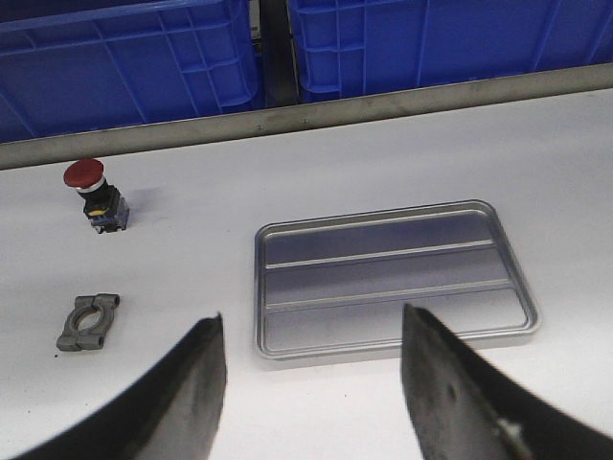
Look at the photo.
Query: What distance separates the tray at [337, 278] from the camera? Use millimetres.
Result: Around 433 millimetres
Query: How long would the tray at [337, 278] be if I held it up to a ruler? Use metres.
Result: Around 0.23 metres
